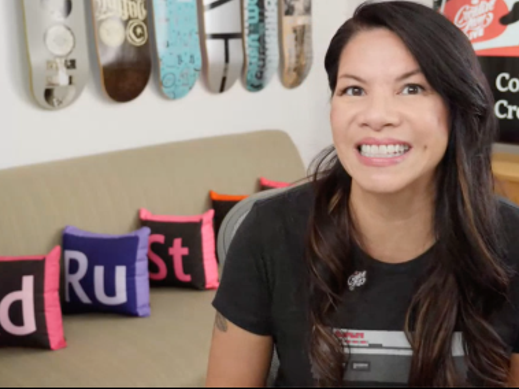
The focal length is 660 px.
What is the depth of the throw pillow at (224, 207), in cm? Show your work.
Opposite edges: (247, 195), (214, 237)
True size ≈ 23.4 cm
Size in the image = √((247 - 214)² + (237 - 195)²) = 53 px
Distance from the camera = focal length × true size / size in the image = 660 × 23.4 / 53 = 291.4 cm
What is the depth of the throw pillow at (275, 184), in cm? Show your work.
Opposite edges: (258, 183), (290, 183)
True size ≈ 15.6 cm
Size in the image = 290 - 258 = 32 px
Distance from the camera = focal length × true size / size in the image = 660 × 15.6 / 32 = 321.8 cm
